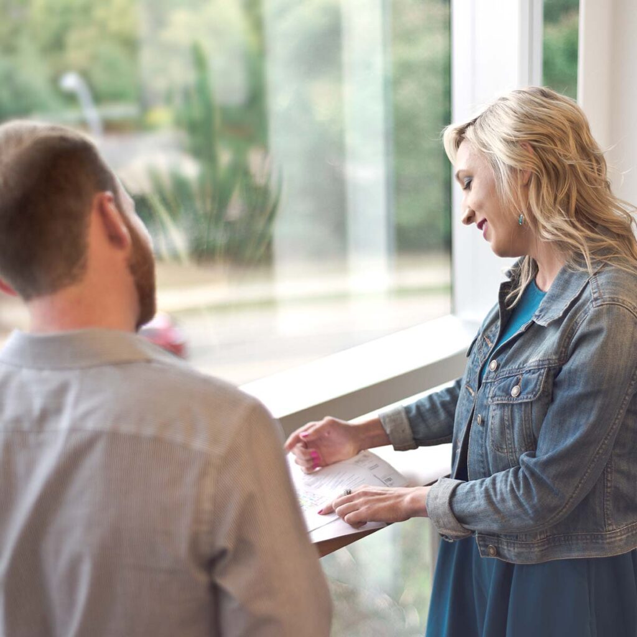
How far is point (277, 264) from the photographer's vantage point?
223 centimetres

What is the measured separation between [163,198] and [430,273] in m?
1.10

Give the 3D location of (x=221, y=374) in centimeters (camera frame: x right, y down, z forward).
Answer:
(-27, 15, 214)

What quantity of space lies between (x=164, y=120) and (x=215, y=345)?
60 centimetres

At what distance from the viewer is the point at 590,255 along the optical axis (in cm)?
143

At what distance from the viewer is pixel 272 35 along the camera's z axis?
6.89ft

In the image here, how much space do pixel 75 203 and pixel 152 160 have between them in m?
1.11

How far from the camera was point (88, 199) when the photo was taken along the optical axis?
816 mm

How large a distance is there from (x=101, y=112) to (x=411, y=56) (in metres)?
1.17

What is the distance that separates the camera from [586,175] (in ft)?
4.89

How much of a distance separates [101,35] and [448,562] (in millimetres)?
1403

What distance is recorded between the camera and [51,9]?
5.36ft

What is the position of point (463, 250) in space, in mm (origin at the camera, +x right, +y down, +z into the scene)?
(491, -231, 2658)

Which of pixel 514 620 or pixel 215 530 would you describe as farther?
pixel 514 620

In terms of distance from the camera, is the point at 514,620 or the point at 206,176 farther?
the point at 206,176

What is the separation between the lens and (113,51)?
5.74 ft

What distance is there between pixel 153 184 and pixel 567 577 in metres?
1.26

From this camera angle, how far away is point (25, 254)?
797mm

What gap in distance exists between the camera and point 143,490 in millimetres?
777

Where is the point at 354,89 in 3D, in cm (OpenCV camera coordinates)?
(11, -70, 240)

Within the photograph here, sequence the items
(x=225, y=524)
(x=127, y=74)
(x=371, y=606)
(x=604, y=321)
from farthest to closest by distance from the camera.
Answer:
(x=371, y=606), (x=127, y=74), (x=604, y=321), (x=225, y=524)

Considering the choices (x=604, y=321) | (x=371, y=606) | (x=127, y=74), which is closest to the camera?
(x=604, y=321)

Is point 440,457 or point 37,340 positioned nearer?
point 37,340
